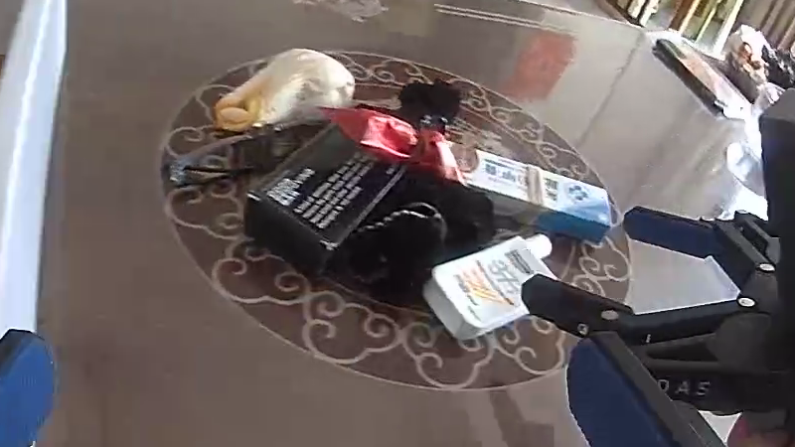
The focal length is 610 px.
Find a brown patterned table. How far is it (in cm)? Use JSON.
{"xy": [244, 426], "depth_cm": 26.9}
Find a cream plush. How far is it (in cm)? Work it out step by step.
Position in the image: (304, 83)
Opposite edges: (219, 99), (351, 75)
Apparent span = sqrt((351 - 219)^2 + (99 - 75)^2) = 134 px
True span ≈ 9.6 cm
Depth = focal length * true span / apparent span = 610 * 9.6 / 134 = 43.7 cm
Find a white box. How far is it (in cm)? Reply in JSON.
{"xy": [6, 227], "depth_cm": 20.3}
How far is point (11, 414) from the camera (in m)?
0.089
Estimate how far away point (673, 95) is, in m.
0.679
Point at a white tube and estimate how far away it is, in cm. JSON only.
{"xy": [488, 287], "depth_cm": 34.8}
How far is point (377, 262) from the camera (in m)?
0.344
